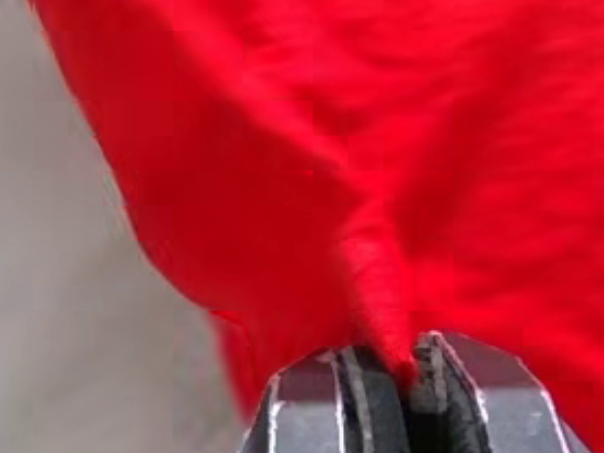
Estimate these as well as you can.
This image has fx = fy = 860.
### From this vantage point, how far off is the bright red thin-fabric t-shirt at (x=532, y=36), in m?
0.145 meters.

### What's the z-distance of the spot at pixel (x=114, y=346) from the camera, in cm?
14.6 centimeters.

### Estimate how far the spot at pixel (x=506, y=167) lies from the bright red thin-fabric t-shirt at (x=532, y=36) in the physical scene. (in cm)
2.9 centimeters.

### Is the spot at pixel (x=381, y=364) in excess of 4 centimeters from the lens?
Yep.

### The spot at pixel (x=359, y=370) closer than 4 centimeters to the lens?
Nope.

